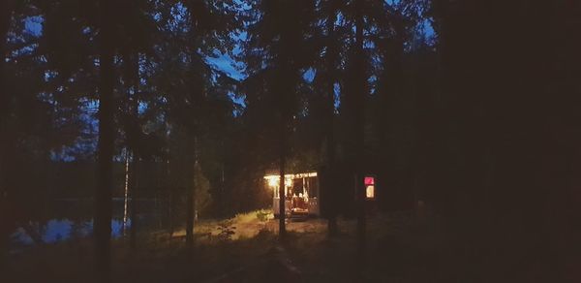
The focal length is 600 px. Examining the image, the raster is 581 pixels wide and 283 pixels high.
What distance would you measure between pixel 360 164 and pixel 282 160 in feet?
24.0

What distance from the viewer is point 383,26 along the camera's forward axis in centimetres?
1675

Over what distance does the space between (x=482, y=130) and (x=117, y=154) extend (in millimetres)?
10572

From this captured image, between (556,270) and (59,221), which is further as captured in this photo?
(59,221)

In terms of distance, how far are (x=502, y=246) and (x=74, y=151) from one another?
17.1 m

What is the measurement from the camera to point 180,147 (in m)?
52.6

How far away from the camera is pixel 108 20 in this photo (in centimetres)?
1066

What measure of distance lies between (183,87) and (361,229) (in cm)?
683

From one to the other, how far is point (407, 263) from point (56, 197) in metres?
14.1

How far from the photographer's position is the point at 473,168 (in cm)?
1407

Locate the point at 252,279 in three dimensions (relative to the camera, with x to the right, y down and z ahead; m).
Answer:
(-0.75, 2.69, 11.61)

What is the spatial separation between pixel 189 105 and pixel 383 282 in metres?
8.61

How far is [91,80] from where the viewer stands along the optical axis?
1317 cm

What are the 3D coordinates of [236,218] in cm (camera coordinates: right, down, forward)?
(-342, 490, 3791)

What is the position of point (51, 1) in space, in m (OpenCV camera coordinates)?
(-4.29, -2.51, 10.70)

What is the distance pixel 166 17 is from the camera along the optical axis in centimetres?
1416

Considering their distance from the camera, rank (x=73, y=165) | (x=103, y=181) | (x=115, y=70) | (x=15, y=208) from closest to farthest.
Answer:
1. (x=103, y=181)
2. (x=115, y=70)
3. (x=15, y=208)
4. (x=73, y=165)

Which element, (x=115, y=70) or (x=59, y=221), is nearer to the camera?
(x=115, y=70)

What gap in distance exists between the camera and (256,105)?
82.3 ft

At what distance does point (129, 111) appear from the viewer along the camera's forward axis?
50.2 ft

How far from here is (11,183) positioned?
1644 centimetres

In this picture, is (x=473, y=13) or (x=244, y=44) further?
(x=244, y=44)

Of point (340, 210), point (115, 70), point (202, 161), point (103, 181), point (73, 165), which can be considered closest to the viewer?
point (103, 181)
